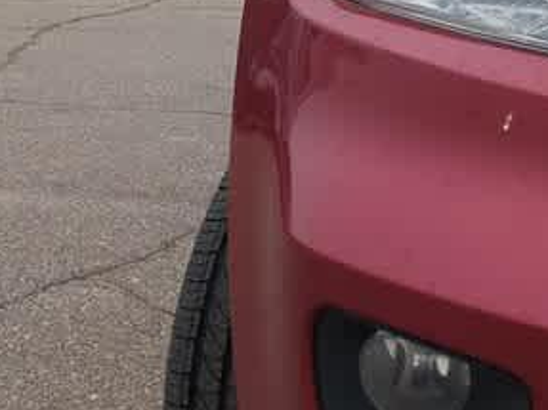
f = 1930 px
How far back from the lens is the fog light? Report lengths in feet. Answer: 5.7
